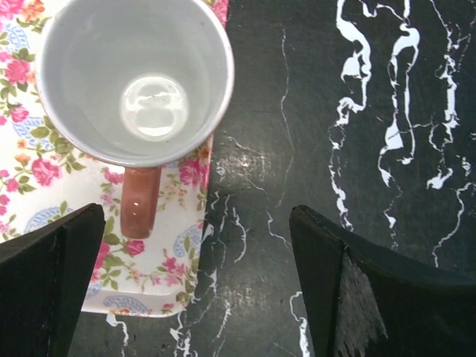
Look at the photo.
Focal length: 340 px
Q: To centre the reddish handle in the shot, which way should the camera pan, left or right?
A: left
Q: To centre the reddish handle in view, should the wrist camera pan right or left?
A: left
